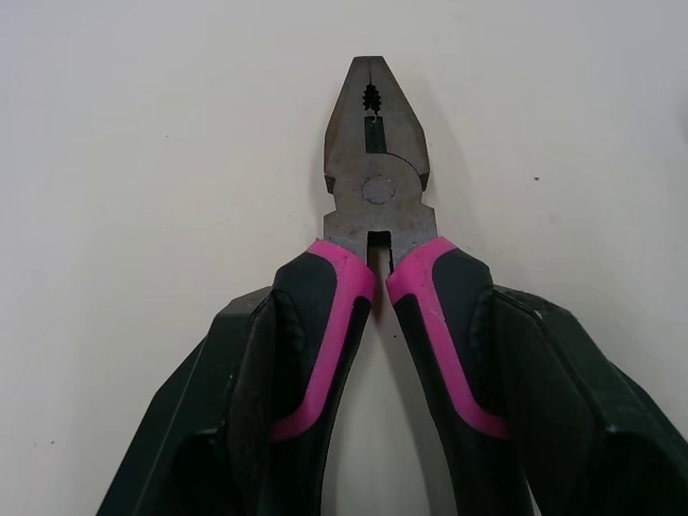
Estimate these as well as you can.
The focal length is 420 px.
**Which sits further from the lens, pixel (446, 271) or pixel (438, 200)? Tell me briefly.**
Pixel (438, 200) is further away.

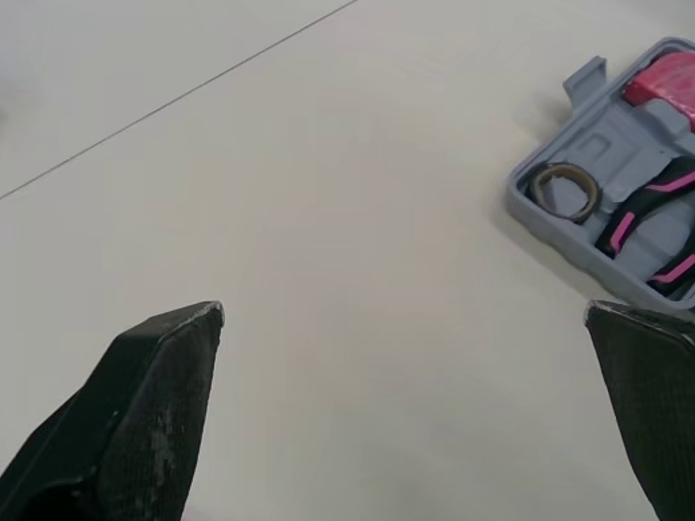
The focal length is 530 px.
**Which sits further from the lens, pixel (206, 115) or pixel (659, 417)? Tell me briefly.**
Pixel (206, 115) is further away.

